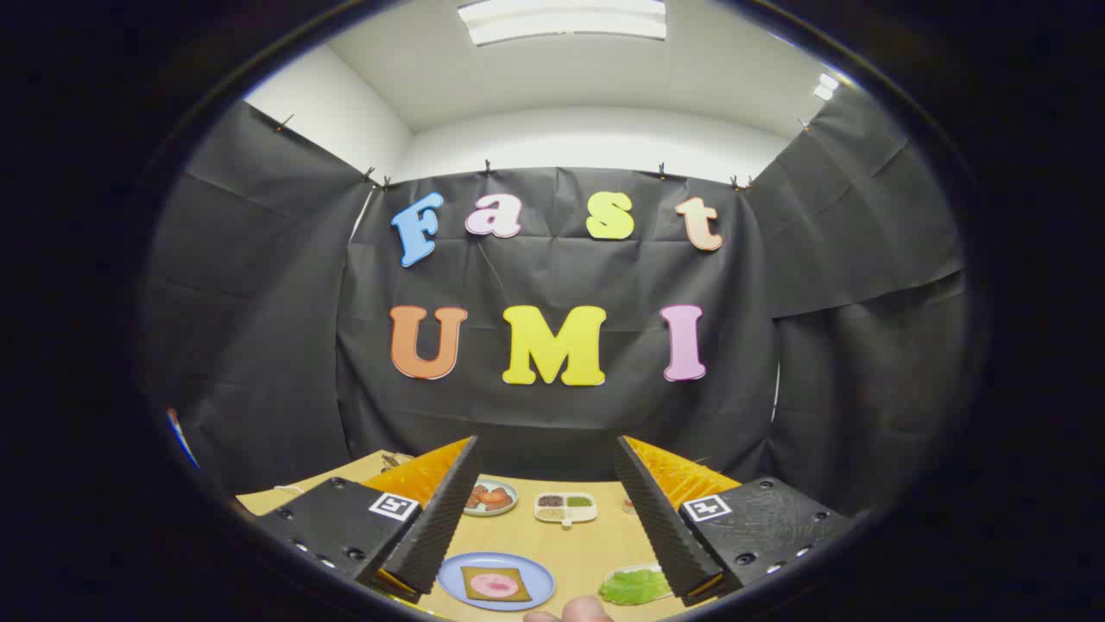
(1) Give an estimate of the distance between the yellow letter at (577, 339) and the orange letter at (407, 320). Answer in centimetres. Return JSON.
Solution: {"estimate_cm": 64.9}
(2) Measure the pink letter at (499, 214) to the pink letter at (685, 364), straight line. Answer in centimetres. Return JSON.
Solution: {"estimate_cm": 95.9}
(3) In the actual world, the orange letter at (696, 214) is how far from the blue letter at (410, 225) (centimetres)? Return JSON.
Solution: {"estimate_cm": 122.2}
